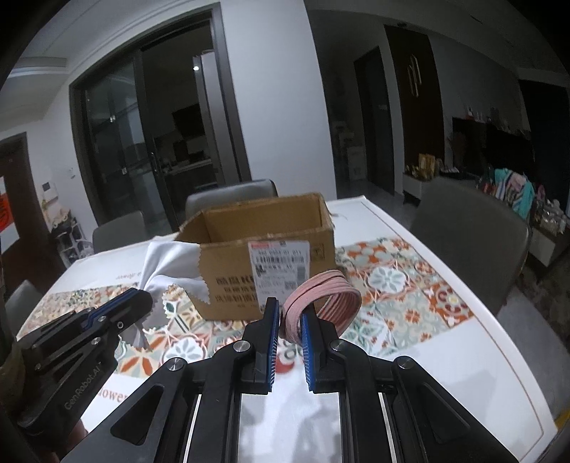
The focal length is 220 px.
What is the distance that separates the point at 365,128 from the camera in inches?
119.23

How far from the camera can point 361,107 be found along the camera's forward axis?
2896 millimetres

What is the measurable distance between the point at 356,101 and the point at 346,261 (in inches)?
139.17

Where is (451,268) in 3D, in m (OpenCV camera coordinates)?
(0.366, 0.050, 0.390)

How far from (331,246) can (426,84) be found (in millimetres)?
2836

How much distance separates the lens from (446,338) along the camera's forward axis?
23.2cm

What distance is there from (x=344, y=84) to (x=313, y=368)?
12.959ft

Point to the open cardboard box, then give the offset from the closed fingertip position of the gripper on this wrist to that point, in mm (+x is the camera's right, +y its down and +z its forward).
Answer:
(264, 246), offset (-30, -35, 131)

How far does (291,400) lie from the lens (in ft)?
0.702

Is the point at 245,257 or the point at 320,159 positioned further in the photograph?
the point at 320,159

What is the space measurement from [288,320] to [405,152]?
8.713 feet

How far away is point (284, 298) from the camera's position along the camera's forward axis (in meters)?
0.305

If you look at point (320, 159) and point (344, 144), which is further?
point (344, 144)

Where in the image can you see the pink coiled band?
[322, 292]

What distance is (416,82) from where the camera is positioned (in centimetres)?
163.9

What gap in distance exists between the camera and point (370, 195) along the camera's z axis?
2810 mm

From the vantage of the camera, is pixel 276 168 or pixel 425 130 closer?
pixel 276 168

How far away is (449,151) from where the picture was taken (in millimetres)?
2039

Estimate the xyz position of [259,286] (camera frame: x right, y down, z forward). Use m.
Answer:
(-0.039, 0.056, 0.295)
